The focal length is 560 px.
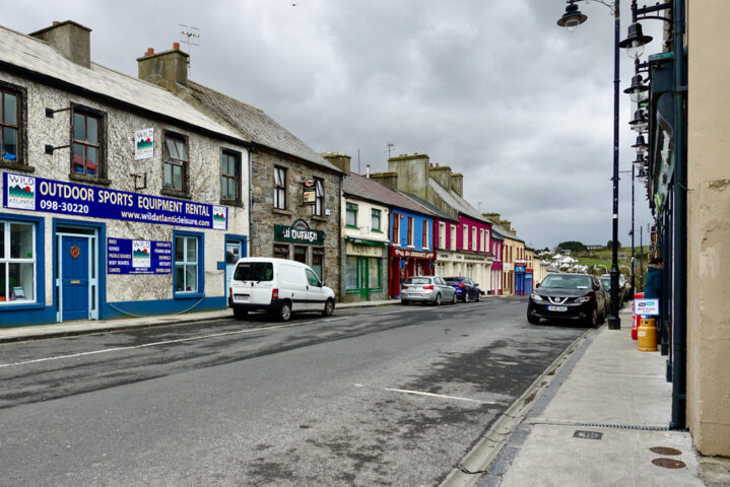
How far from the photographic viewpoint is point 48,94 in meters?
15.2

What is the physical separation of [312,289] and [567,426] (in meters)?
13.9

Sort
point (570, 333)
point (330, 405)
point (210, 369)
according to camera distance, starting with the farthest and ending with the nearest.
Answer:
1. point (570, 333)
2. point (210, 369)
3. point (330, 405)

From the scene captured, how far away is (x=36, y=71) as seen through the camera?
14.7m

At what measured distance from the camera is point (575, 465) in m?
4.32

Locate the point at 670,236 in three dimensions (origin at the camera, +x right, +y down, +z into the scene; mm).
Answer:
(3975, -86, 7332)

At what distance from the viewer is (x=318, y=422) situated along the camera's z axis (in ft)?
18.4

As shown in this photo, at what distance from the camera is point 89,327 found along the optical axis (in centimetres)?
1400

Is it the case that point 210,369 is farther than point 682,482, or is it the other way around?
point 210,369

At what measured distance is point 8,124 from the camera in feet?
46.9

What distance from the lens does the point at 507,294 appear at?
58.5 m

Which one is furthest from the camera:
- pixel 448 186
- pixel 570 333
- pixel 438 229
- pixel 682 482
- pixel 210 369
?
pixel 448 186

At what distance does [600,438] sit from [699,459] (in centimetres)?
81

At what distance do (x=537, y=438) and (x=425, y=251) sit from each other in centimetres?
3469

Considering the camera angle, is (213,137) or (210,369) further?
(213,137)

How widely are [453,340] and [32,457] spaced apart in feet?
30.1

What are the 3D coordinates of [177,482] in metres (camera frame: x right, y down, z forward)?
(-1.32, 1.68, 3.97)

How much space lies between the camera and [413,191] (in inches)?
1799

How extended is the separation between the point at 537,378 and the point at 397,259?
27.5 meters

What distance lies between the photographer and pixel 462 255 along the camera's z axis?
46242mm

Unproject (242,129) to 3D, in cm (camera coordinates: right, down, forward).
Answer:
(-505, -470, 2319)

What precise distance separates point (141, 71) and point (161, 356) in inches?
710

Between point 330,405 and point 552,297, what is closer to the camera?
point 330,405
